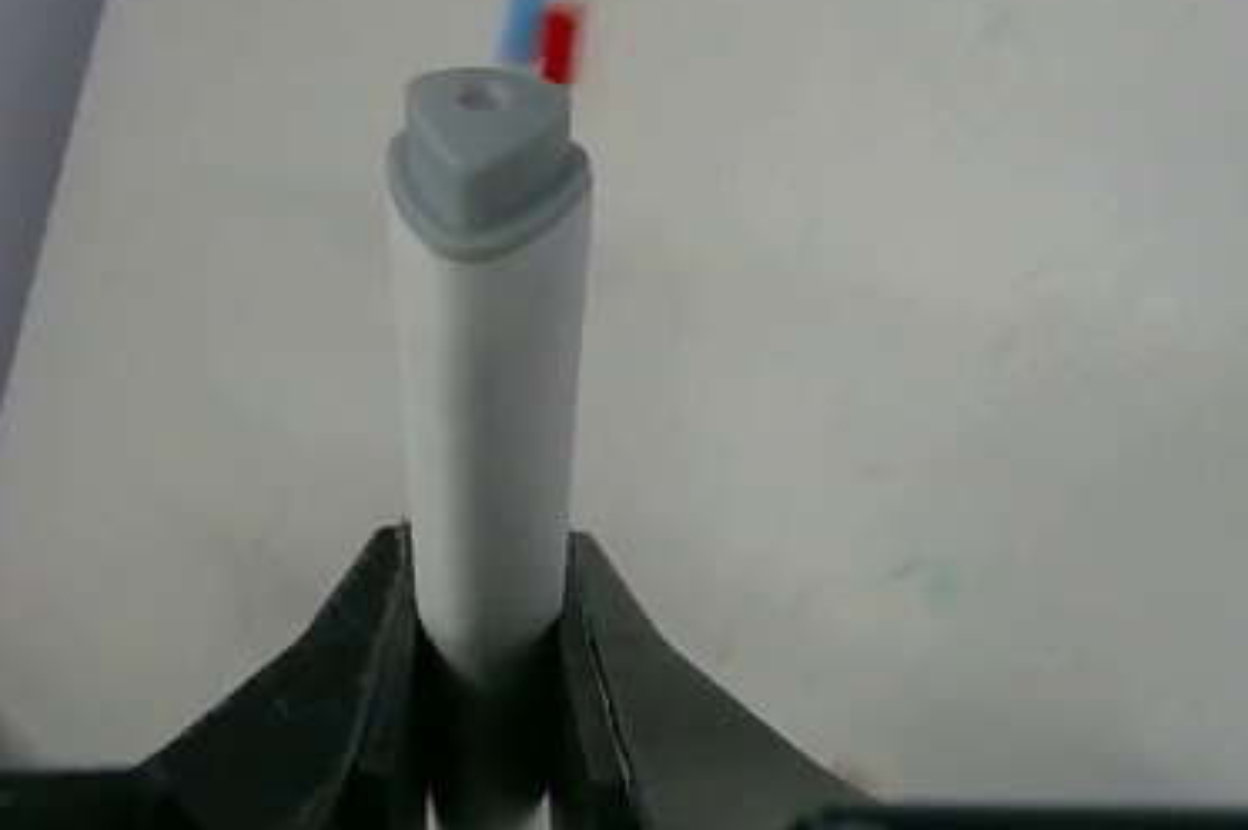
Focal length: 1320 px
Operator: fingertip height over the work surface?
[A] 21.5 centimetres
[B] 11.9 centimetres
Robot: [A]
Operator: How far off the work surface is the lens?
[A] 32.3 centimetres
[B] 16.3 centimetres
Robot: [A]
